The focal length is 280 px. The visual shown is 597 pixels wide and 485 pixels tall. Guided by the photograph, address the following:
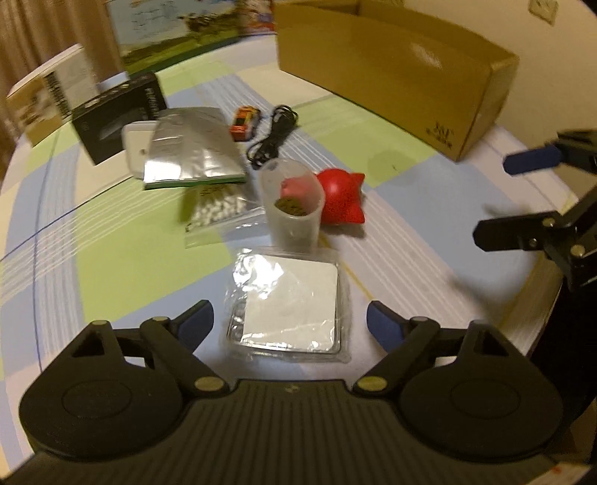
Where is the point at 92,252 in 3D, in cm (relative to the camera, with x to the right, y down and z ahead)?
(-19.5, 1.3, 22.3)

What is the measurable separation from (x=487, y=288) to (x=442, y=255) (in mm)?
51

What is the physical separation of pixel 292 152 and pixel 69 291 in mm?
270

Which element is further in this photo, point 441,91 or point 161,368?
point 441,91

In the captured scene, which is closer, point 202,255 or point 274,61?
point 202,255

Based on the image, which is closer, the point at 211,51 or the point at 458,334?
the point at 458,334

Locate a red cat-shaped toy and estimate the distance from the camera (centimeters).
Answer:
[345,196], 21.0 centimeters

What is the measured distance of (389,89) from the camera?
0.955 feet

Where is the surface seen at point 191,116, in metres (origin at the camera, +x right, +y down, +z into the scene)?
(-0.102, -0.125, 0.254)

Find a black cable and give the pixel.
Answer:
[274,136]

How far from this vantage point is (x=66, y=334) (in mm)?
174

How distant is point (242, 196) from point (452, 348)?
20.4 cm

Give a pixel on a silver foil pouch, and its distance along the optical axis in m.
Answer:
(190,147), 0.223 m

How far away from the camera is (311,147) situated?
0.295 metres

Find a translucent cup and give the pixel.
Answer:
(293, 203)

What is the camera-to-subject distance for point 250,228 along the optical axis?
232 mm

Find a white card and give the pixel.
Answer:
(289, 302)

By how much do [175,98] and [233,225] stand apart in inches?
11.85

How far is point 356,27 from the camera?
257mm

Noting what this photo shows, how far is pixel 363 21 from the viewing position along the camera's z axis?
0.243 metres

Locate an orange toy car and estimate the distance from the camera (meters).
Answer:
(244, 123), 0.306 meters

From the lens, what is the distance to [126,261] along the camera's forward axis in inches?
8.55

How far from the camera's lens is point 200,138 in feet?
0.765
